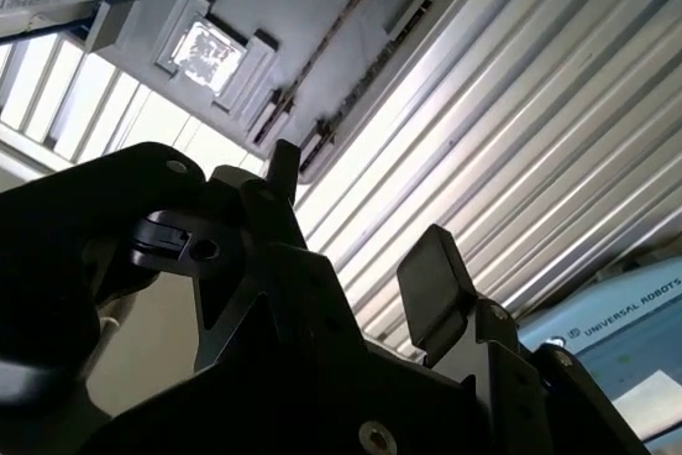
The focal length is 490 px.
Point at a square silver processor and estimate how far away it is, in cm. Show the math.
Pixel: (206, 53)
Edges: (182, 38), (232, 74)
Size in pixels = √((232 - 182)² + (74 - 38)²) = 62 px
Real size ≈ 3.7 cm
Depth = focal length · real size / size in pixels = 490 · 3.7 / 62 = 29.2 cm
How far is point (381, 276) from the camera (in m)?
0.417
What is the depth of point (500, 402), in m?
0.081
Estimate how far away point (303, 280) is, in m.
0.086
